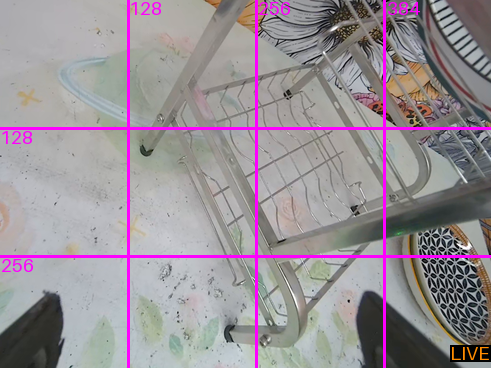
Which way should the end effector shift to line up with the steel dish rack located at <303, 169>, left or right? Right, that's it.
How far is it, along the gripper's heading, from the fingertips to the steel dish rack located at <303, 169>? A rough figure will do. Approximately 376 millimeters.
